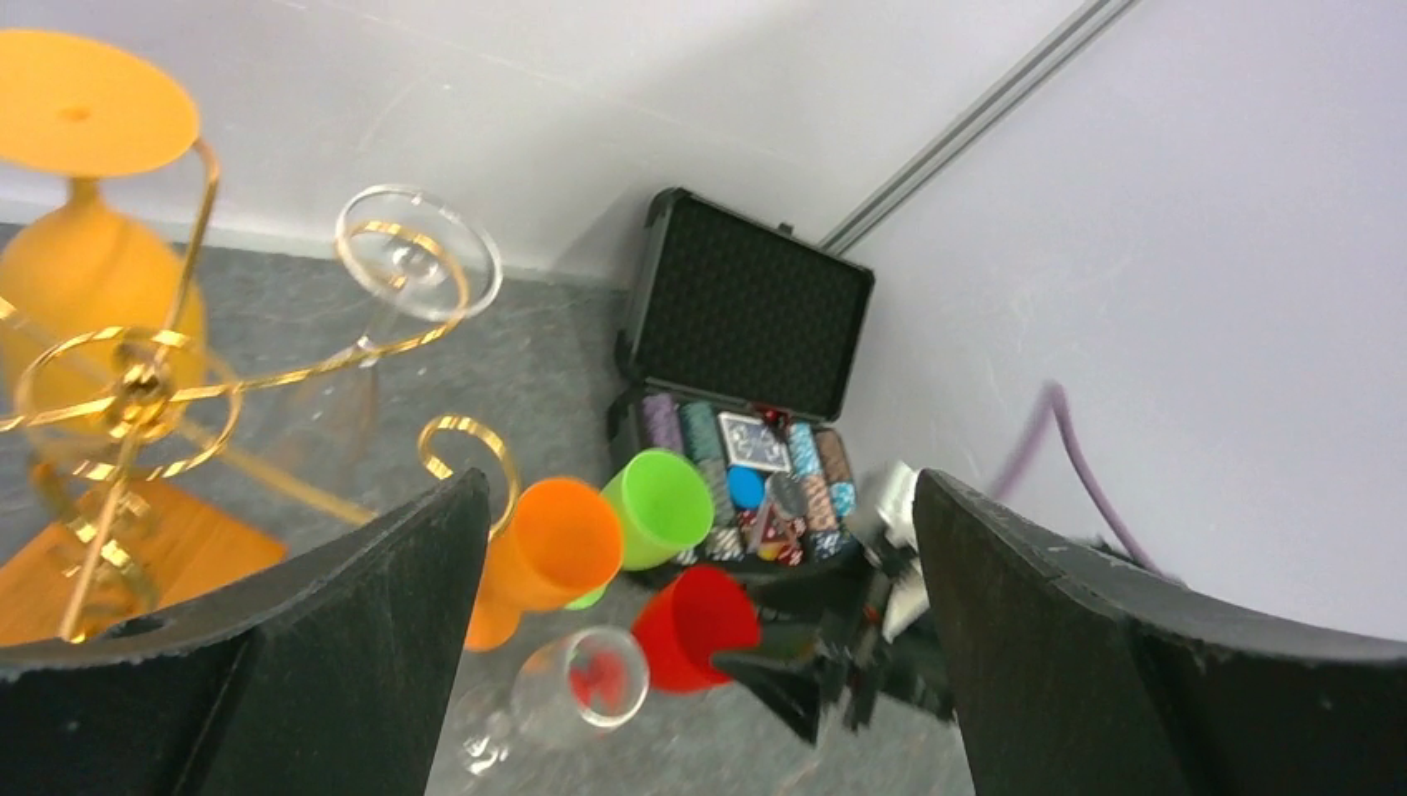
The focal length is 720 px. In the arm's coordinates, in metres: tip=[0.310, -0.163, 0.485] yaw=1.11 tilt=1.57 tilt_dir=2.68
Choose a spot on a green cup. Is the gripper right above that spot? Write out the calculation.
Green cup: pixel (657, 496)
Going straight down, the gripper lands: below the picture
Offset right in the picture: about 0.182 m
Offset up in the picture: about 0.227 m
Picture right, in the arm's axes = (cos(yaw), sin(yaw)) = (cos(1.11), sin(1.11)) = (0.445, 0.896)
Picture up, in the arm's axes = (-sin(yaw), cos(yaw)) = (-0.896, 0.445)
Move = offset right * picture right + offset up * picture up = 0.182 * (0.445, 0.896) + 0.227 * (-0.896, 0.445) = (-0.122, 0.264) m
Target = tip + move = (0.310, -0.163) + (-0.122, 0.264) = (0.188, 0.101) m
Length of the move = sqrt((-0.122)^2 + 0.264^2) = 0.291 m
Lined up (within 0.02 m)? 0.291 >= 0.02, so no
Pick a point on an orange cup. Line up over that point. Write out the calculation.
Orange cup: pixel (555, 556)
Going straight down, the gripper lands: below the picture
Offset right in the picture: about 0.118 m
Offset up in the picture: about 0.170 m
Picture right, in the arm's axes = (cos(yaw), sin(yaw)) = (cos(1.11), sin(1.11)) = (0.445, 0.896)
Picture up, in the arm's axes = (-sin(yaw), cos(yaw)) = (-0.896, 0.445)
Move = offset right * picture right + offset up * picture up = 0.118 * (0.445, 0.896) + 0.170 * (-0.896, 0.445) = (-0.100, 0.181) m
Target = tip + move = (0.310, -0.163) + (-0.100, 0.181) = (0.210, 0.018) m
Length of the move = sqrt((-0.100)^2 + 0.181^2) = 0.207 m
Lined up already (within 0.02 m)? 0.207 >= 0.02, so no
